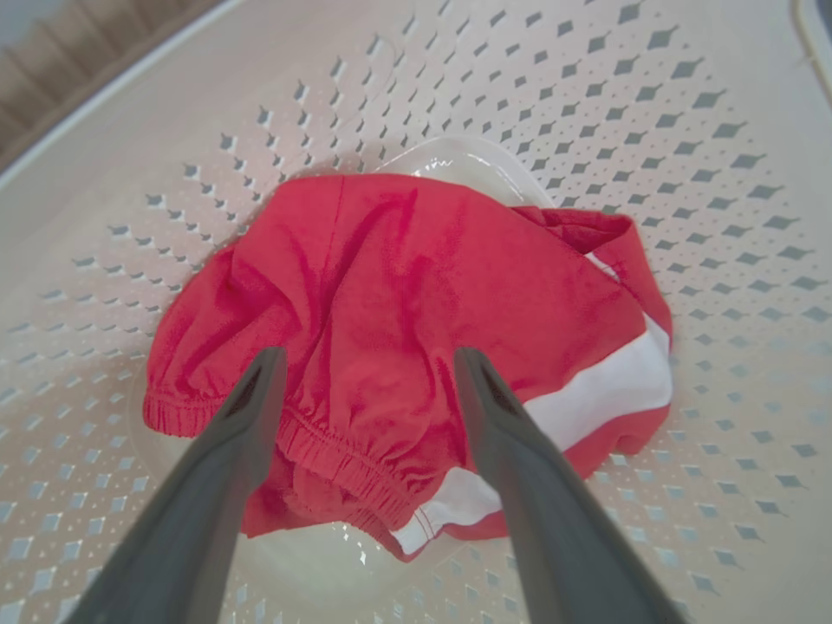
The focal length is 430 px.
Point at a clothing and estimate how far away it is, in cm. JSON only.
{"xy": [385, 269], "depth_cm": 15.9}
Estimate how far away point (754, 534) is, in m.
0.133
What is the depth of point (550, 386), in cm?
16.4
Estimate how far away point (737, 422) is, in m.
0.150
